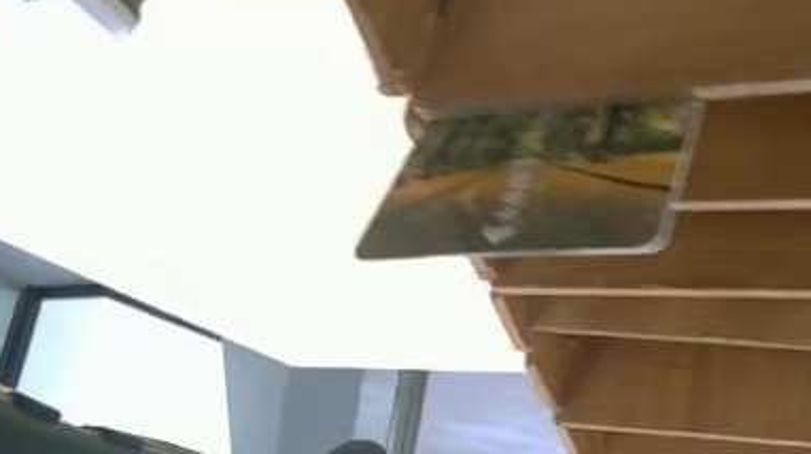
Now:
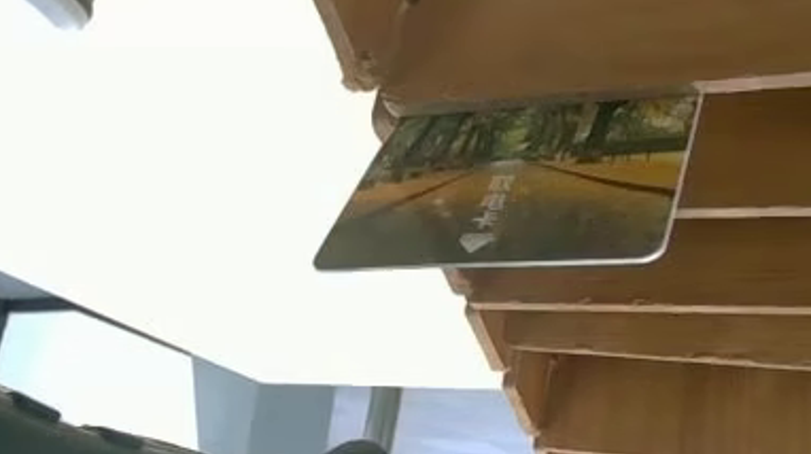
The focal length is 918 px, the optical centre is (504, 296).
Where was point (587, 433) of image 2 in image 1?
[603, 409]
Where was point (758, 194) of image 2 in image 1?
[754, 188]
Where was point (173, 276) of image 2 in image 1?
[209, 264]
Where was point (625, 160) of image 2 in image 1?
[630, 159]
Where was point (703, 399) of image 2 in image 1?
[711, 377]
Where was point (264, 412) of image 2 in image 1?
[293, 397]
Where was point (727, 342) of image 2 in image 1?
[731, 324]
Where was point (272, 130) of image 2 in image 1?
[306, 124]
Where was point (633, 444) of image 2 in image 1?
[646, 419]
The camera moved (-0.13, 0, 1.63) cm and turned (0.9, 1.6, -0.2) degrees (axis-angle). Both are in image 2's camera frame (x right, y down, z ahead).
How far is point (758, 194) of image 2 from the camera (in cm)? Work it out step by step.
In image 1: (754, 188)
Lens distortion: small
Corrected for the turn = (754, 188) rotated by (-0.9, -1.6, 0.2) degrees = (727, 204)
Shift in x = 727 - 758 = -31 px
Pixels from centre = 727 - 504 = 223 px
Depth = (focal length * move right - pixels from centre * move ahead) / shift = (918 * (-0.13) - 223 * 1.63) / (-31) = (-119.34 - 363.49) / (-31) = -482.83 / (-31) = 15.6 cm
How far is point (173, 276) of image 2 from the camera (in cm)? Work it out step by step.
In image 1: (209, 264)
Lens distortion: small
Corrected for the turn = (209, 264) rotated by (-0.9, -1.6, 0.2) degrees = (181, 277)
Shift in x = 181 - 173 = 8 px, too small to triangulate
Depth: about 55.6 cm
